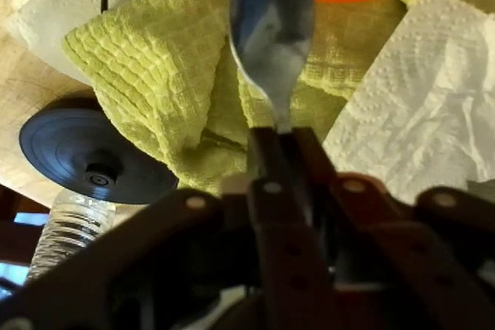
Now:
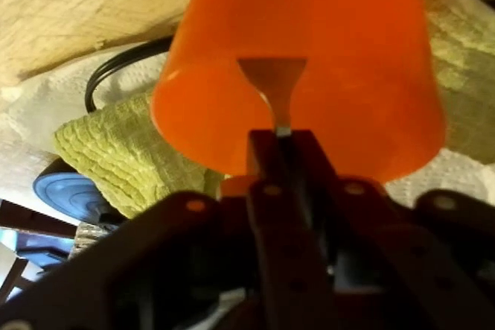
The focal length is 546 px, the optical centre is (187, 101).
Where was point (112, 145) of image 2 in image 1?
[127, 37]
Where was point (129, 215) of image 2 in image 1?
[129, 135]
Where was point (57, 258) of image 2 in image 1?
[6, 292]
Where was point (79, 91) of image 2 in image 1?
out of view
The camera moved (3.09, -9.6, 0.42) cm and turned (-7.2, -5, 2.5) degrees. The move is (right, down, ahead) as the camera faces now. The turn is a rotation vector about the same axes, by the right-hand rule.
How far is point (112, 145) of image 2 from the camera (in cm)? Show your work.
Same point in image 1: (127, 37)
Lens distortion: small
With the camera's turn undone = (127, 37) rotated by (7.2, 5, -2.5) degrees = (170, -32)
Disparity in y = -32 - 145 = -177 px
Pixels from centre = -32 - 101 = -133 px
Depth = (focal length × move down - pixels from centre × move ahead) / disparity = (546 × (-9.6) - (-133) × 0.42) / (-177) = (-5241.6 - (-55.86)) / (-177) = -5185.74 / (-177) = 29.3 cm
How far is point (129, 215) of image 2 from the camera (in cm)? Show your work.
Same point in image 1: (129, 135)
Lens distortion: small
With the camera's turn undone = (129, 135) rotated by (7.2, 5, -2.5) degrees = (177, 68)
Disparity in y = 68 - 215 = -147 px
Pixels from centre = 68 - 101 = -33 px
Depth = (focal length × move down - pixels from centre × move ahead) / disparity = (546 × (-9.6) - (-33) × 0.42) / (-147) = (-5241.6 - (-13.86)) / (-147) = -5227.74 / (-147) = 35.6 cm
